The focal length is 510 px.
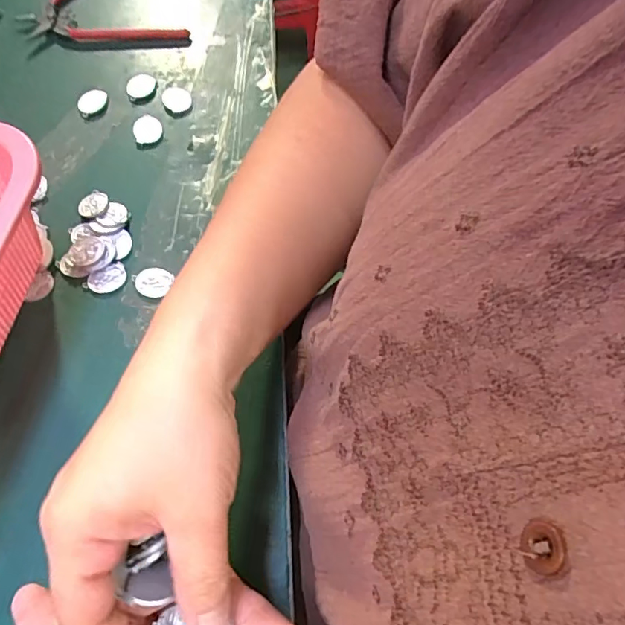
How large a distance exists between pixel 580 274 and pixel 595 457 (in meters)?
0.047

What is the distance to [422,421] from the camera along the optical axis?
16.3 cm

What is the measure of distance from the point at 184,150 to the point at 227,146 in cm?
3.2

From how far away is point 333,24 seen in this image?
25.4 cm

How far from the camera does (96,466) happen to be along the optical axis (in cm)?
17.4

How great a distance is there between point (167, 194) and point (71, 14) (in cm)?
22.3

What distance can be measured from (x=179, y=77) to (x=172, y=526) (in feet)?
1.203

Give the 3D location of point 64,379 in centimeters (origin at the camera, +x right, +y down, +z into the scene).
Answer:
(-15.1, 4.1, 30.0)

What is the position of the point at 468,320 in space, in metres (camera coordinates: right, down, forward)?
(0.046, 0.002, 0.153)

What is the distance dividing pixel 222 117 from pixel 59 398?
242mm

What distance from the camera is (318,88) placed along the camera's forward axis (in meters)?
0.265

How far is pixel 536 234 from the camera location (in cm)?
14.5

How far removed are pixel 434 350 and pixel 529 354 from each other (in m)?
0.028

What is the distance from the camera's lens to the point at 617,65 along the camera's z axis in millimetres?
144

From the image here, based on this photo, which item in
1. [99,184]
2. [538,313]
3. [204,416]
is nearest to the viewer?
[538,313]

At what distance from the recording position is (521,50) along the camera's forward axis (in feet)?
0.578

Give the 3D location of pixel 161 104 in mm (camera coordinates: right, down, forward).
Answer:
(-120, -163, 398)

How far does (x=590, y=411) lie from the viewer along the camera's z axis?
0.437 ft

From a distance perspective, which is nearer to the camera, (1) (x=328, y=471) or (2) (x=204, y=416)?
(2) (x=204, y=416)

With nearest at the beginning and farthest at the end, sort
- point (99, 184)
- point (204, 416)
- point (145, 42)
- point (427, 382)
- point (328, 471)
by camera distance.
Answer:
1. point (427, 382)
2. point (204, 416)
3. point (328, 471)
4. point (99, 184)
5. point (145, 42)

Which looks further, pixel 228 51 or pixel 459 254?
pixel 228 51

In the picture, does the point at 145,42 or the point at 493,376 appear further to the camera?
the point at 145,42

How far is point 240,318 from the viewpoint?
20.7cm
